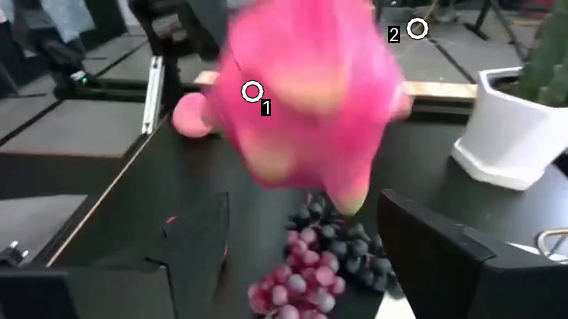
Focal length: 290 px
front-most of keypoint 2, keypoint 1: Keypoint 1.
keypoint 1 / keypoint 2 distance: 424.2 centimetres.
